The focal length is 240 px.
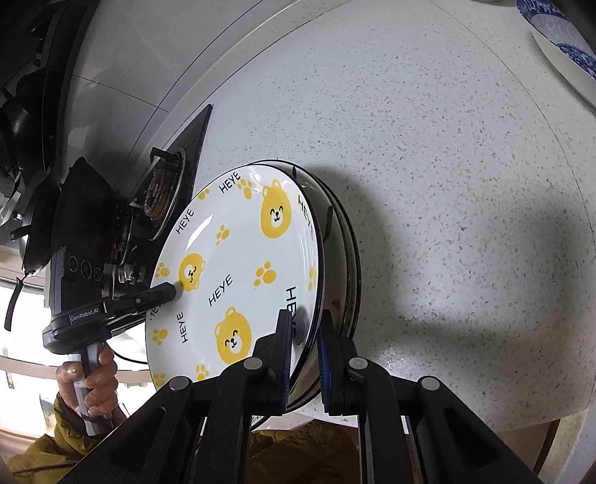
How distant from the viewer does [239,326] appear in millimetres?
172

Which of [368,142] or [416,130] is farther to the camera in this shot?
[368,142]

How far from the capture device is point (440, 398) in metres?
0.052

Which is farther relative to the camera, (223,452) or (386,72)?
(386,72)

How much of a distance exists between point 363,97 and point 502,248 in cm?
16.1

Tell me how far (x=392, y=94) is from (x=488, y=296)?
0.164 meters

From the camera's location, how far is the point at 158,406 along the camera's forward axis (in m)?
0.049

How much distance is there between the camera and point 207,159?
339 mm

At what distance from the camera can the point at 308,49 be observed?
9.83 inches

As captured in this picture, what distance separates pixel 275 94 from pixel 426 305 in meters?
0.284

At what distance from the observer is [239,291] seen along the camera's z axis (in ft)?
0.615

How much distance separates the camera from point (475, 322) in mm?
96

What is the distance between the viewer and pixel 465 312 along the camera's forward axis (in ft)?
0.334

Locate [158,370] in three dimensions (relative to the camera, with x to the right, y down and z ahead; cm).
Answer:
(-13.7, 12.3, 18.0)

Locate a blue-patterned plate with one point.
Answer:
[563, 40]

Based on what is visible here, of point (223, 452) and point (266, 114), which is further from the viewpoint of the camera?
point (266, 114)

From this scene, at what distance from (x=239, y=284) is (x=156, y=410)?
14.3 cm

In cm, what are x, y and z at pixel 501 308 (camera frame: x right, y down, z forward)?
(10.7, 3.3, 8.8)
